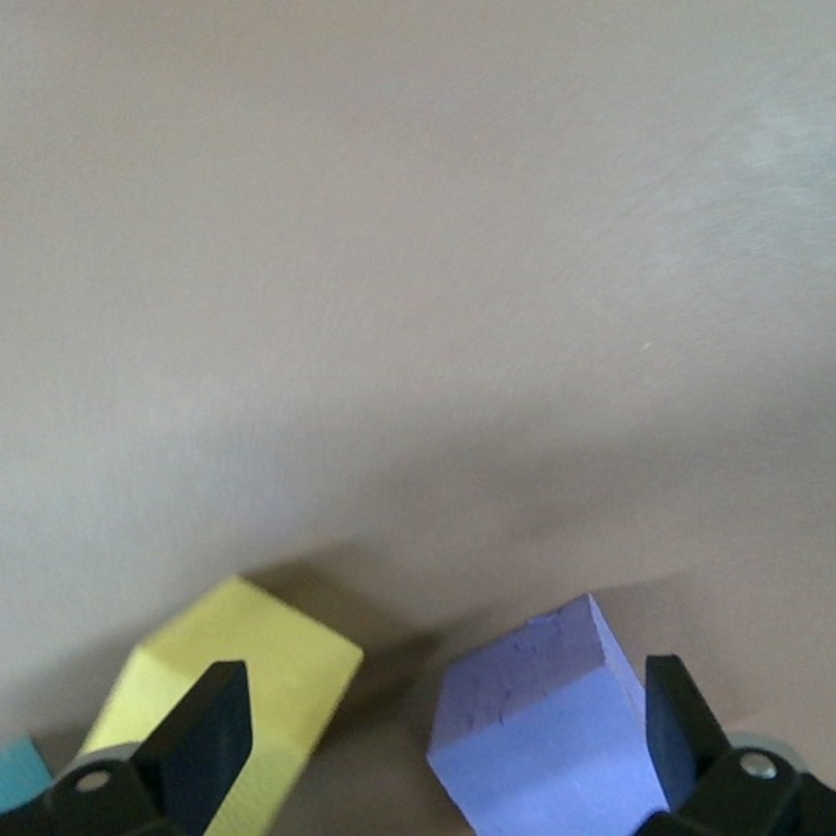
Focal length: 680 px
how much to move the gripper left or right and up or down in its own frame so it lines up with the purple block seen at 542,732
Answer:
25mm to the right and 34mm down
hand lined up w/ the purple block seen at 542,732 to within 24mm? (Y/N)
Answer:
N
